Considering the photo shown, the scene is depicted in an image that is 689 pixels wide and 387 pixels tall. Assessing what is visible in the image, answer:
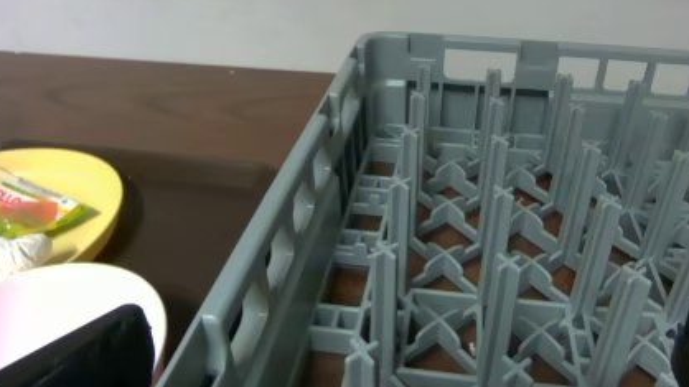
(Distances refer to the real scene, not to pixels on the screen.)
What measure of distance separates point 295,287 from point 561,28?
1.388ft

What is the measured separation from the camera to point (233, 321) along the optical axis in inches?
8.08

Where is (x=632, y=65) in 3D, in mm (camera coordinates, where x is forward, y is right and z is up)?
(447, 258, 115)

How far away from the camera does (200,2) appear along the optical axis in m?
0.602

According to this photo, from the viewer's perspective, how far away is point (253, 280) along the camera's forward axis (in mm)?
221

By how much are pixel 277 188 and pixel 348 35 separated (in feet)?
1.230

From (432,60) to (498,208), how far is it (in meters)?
0.211

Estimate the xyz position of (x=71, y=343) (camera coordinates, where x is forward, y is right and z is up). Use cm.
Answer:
(8.3, -3.9, -2.1)

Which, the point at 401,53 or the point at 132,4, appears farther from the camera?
the point at 132,4

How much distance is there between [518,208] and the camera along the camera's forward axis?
1.182 ft

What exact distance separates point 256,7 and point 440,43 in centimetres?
25.4

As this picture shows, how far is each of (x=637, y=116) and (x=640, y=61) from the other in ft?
0.149

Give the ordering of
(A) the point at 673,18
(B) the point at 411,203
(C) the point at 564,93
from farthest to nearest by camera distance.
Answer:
1. (A) the point at 673,18
2. (C) the point at 564,93
3. (B) the point at 411,203

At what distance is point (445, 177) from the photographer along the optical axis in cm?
41.2

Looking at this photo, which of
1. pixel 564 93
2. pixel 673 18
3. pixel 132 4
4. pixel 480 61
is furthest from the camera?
pixel 132 4

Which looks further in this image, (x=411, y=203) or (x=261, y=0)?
(x=261, y=0)

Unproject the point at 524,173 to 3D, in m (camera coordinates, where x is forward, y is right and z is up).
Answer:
(0.397, 0.138, 0.015)

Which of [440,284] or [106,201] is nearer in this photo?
[440,284]

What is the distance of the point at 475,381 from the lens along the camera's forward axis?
10.34 inches

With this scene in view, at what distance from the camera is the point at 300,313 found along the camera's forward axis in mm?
283

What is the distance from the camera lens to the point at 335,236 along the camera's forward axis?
34.7cm

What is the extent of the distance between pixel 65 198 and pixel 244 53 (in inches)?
11.31

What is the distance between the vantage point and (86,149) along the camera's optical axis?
1.538 feet
